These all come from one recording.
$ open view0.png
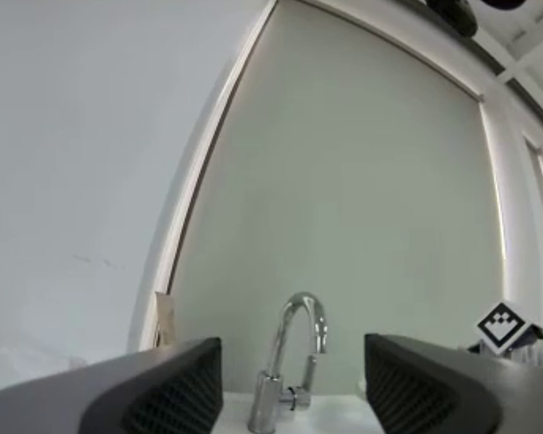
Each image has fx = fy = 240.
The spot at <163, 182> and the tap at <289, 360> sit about 51.8 cm from each other.
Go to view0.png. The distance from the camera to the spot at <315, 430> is 32.5 cm.
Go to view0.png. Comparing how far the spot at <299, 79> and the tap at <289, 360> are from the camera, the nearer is the tap at <289, 360>.
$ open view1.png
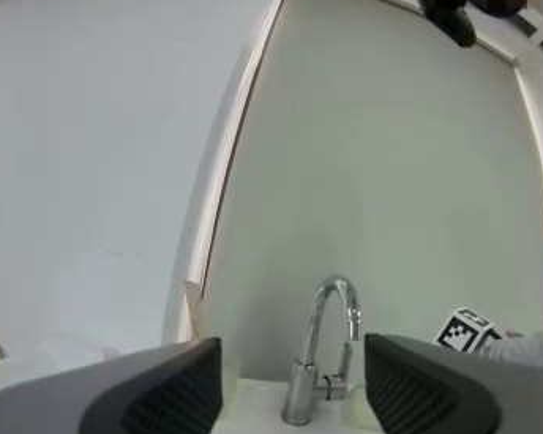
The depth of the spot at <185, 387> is 6.2 cm.
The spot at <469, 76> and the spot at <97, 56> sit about 155.7 cm from each other.
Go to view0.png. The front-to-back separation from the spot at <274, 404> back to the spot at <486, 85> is 87.2 cm.
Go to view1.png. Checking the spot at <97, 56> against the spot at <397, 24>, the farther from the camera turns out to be the spot at <397, 24>.
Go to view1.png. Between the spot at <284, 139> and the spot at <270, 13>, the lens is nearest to the spot at <284, 139>.
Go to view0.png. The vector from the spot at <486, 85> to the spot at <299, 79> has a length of 153.8 cm.
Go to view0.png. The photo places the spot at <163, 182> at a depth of 45.9 cm.
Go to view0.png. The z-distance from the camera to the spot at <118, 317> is 37.1 cm.
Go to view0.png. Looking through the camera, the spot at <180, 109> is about 51.4 cm away.
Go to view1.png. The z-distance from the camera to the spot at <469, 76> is 87.3 cm.
